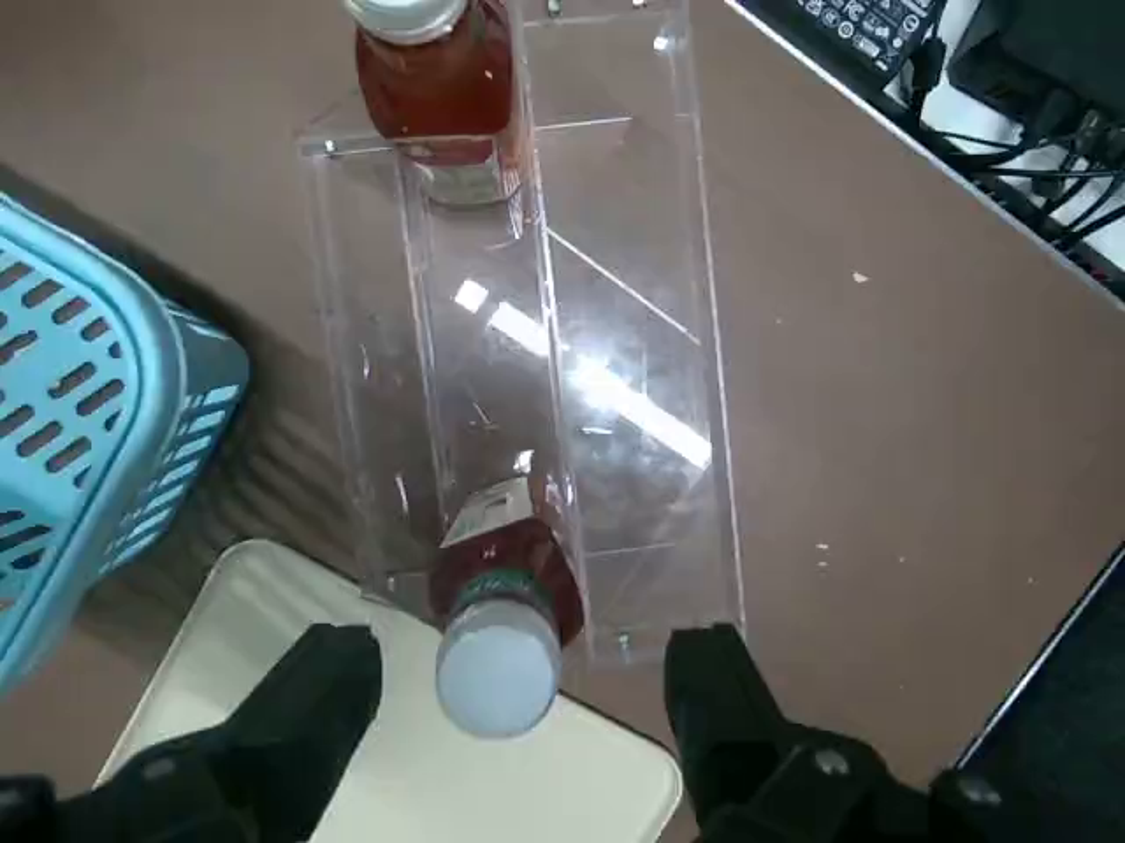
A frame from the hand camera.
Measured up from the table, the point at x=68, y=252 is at 18 centimetres.
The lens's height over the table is 48 centimetres.
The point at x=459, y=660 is 27 centimetres above the table.
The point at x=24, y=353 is 0 centimetres above the table.
